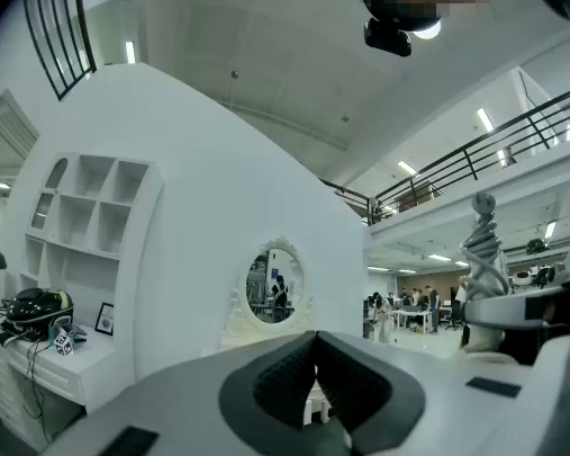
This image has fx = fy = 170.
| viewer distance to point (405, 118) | 3.21 m |
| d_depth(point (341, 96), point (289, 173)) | 2.13 m |
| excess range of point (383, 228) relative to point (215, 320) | 2.24 m |
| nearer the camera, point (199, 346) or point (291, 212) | point (199, 346) |
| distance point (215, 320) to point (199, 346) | 0.21 m |
